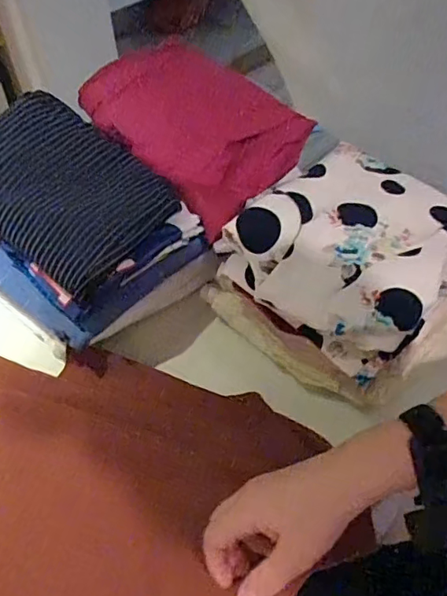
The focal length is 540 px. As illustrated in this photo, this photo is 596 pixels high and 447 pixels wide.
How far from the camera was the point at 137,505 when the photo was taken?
0.502m

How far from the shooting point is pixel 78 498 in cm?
49.5

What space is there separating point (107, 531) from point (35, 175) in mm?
350

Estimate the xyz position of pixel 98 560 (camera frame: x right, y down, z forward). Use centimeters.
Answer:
(-10.6, 22.2, 47.5)

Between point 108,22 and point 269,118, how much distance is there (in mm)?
932

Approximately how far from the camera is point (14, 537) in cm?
47.0

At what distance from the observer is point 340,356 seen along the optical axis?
517mm

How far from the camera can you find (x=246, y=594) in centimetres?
40.0

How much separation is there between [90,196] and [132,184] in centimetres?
4.5

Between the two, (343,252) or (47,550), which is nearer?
(47,550)

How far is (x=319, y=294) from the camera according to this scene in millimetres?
500

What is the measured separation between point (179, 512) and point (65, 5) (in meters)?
1.233

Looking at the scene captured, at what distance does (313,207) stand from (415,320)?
6.15 inches

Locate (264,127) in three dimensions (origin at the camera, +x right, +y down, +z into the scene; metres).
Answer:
(0.047, -0.194, 0.606)

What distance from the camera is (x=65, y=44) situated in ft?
4.449

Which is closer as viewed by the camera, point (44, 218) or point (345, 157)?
point (44, 218)

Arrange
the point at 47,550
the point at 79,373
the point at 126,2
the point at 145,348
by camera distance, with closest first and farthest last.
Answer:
the point at 47,550, the point at 79,373, the point at 145,348, the point at 126,2

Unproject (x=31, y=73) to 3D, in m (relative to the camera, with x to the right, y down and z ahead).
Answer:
(-0.495, -0.582, 1.388)

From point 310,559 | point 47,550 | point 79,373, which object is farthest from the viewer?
point 79,373

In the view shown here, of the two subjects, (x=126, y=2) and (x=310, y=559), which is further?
(x=126, y=2)

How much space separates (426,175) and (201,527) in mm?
844

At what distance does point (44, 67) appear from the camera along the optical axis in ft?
4.555

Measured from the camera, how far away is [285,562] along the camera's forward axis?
1.314 ft
